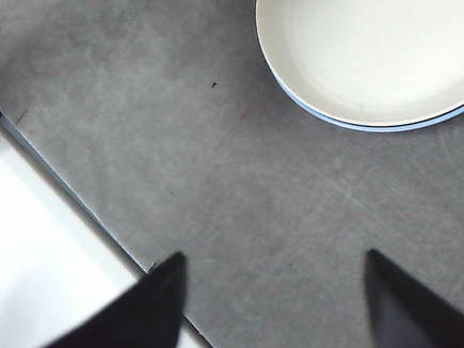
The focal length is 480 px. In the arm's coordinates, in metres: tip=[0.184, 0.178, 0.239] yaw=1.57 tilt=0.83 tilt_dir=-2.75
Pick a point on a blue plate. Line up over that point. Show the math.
Blue plate: pixel (409, 125)
Spot straight below the gripper: (401, 316)
Error right in the picture ≈ 0.019 m
Error up in the picture ≈ 0.119 m
Picture right, in the arm's axes = (cos(yaw), sin(yaw)) = (cos(1.57), sin(1.57)) = (0.001, 1.000)
Picture up, in the arm's axes = (-sin(yaw), cos(yaw)) = (-1.000, 0.001)
Move = error right × picture right + error up × picture up = 0.019 × (0.001, 1.000) + 0.119 × (-1.000, 0.001) = (-0.119, 0.019) m
Goal = tip + move = (0.184, 0.178) + (-0.119, 0.019) = (0.065, 0.197) m
Distance to move = √((-0.119)² + 0.019²) = 0.121 m
Lined up to begin with (within 0.02 m)? 0.121 ≥ 0.02, so no
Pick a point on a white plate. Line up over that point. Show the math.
White plate: pixel (403, 3)
Spot straight below the gripper: (401, 316)
Error right in the picture ≈ 0.023 m
Error up in the picture ≈ 0.223 m
Picture right, in the arm's axes = (cos(yaw), sin(yaw)) = (cos(1.57), sin(1.57)) = (0.001, 1.000)
Picture up, in the arm's axes = (-sin(yaw), cos(yaw)) = (-1.000, 0.001)
Move = error right × picture right + error up × picture up = 0.023 × (0.001, 1.000) + 0.223 × (-1.000, 0.001) = (-0.223, 0.023) m
Goal = tip + move = (0.184, 0.178) + (-0.223, 0.023) = (-0.039, 0.201) m
Distance to move = √((-0.223)² + 0.023²) = 0.224 m
Lined up to begin with (within 0.02 m)? 0.224 ≥ 0.02, so no
